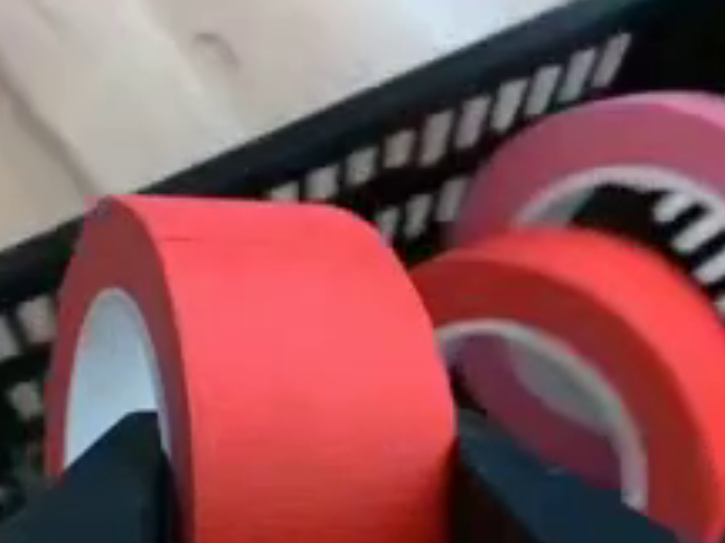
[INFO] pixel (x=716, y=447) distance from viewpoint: 14.3 centimetres
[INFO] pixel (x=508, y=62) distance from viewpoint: 16.8 centimetres
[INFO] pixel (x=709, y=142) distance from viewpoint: 16.1 centimetres
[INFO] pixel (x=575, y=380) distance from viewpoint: 14.7 centimetres
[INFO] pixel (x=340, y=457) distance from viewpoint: 9.0 centimetres
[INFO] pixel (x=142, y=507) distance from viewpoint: 8.2 centimetres
